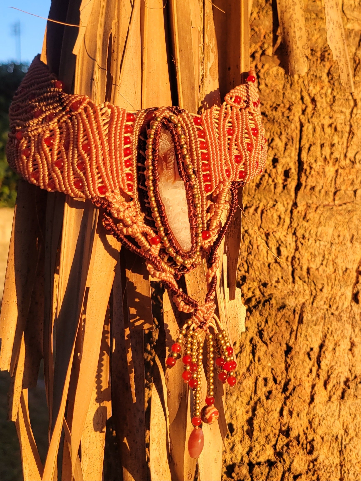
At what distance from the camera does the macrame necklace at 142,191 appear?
Maybe 37.5 centimetres.
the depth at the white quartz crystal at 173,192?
It's roughly 38.3 centimetres from the lens.
